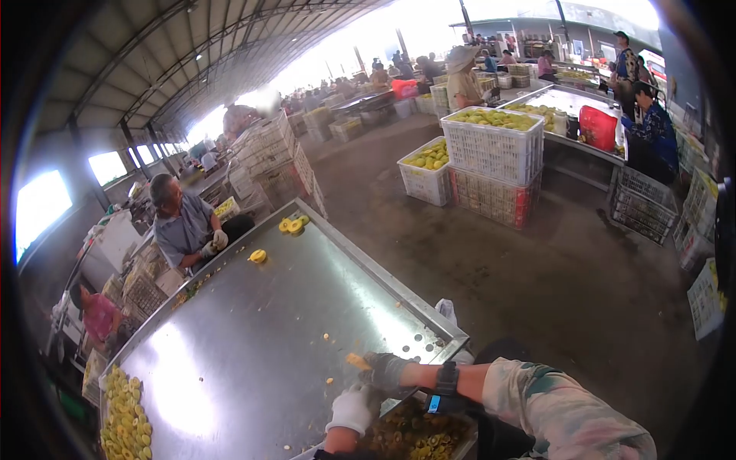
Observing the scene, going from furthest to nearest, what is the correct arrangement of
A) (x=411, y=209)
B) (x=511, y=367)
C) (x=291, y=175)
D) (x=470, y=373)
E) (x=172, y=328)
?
(x=411, y=209), (x=291, y=175), (x=172, y=328), (x=470, y=373), (x=511, y=367)

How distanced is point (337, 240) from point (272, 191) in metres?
0.827

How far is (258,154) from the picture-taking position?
1.206 metres

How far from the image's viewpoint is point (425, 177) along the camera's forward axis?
4.472 feet

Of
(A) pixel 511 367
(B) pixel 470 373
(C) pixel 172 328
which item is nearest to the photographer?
(A) pixel 511 367

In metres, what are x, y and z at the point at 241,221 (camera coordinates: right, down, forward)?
(-0.785, -0.095, 1.219)

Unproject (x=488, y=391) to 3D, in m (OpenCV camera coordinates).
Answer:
(0.184, 0.252, 0.291)

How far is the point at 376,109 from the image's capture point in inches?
110.89

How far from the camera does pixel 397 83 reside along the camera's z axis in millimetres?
3032

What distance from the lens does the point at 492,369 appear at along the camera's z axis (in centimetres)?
30.8

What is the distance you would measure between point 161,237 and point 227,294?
2.011 ft

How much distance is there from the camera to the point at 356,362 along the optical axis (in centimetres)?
42.3

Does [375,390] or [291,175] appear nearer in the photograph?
[375,390]

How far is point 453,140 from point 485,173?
0.771 ft

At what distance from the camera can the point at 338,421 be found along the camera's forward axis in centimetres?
32.5

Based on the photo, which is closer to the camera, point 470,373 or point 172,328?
point 470,373

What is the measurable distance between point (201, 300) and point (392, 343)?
898 millimetres

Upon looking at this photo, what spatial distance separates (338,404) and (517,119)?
123.9 cm

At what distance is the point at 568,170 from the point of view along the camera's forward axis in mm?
1218

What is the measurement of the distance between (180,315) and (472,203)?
166.6 centimetres

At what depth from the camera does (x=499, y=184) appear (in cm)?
102.2

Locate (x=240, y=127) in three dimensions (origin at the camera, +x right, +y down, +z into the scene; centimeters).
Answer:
(-152.5, -124.2, 212.6)

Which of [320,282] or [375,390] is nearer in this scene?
[375,390]
